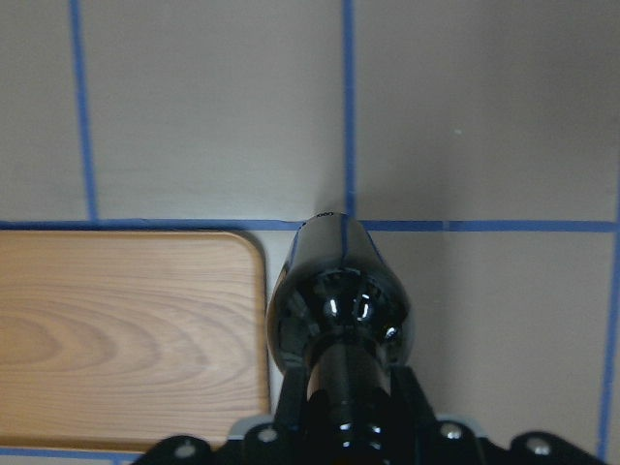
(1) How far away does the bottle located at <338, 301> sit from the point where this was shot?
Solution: 7.8 in
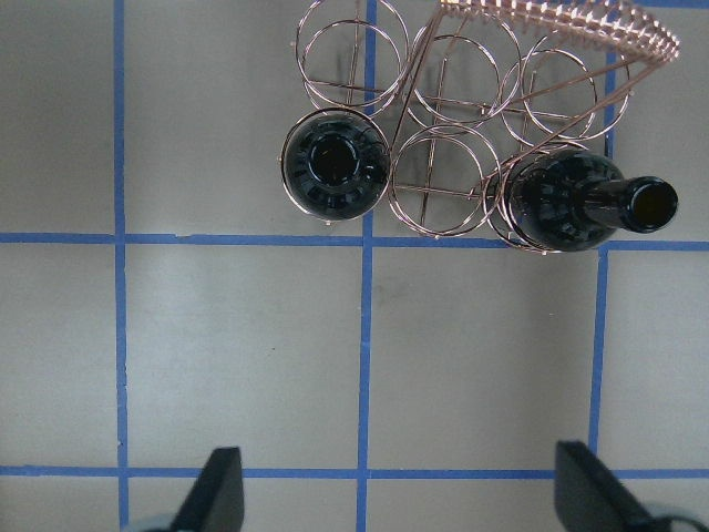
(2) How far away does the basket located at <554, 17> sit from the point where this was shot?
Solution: 7.2 in
